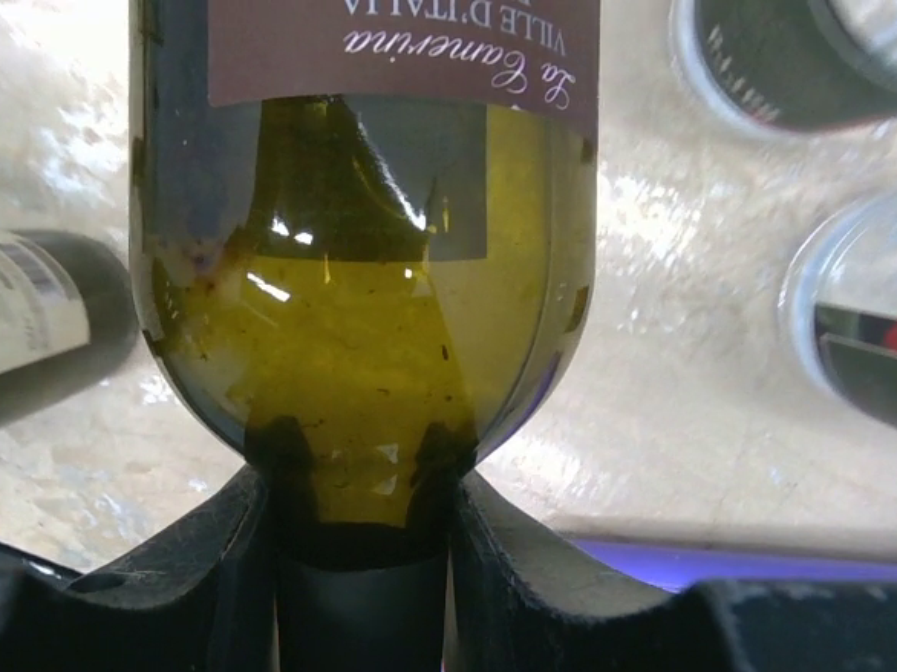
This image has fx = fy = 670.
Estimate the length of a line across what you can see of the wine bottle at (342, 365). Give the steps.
Real size: about 6.5 cm
Opposite edges: (163, 365), (565, 365)
Size in pixels = 565 - 163 = 402 px
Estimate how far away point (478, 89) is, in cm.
8.9
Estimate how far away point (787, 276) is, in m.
0.28
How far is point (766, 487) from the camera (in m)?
0.30
